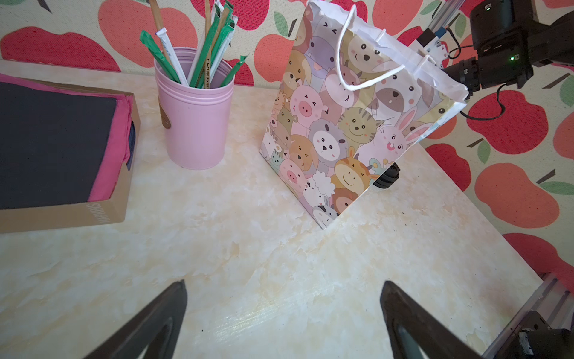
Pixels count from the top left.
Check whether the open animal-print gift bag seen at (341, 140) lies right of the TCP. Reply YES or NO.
YES.
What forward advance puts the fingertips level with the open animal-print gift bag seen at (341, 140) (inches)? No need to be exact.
~9 in.
